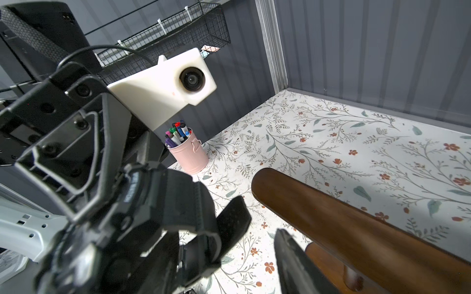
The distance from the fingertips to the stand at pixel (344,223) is 4.8 in.
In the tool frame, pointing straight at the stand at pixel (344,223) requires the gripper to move down.
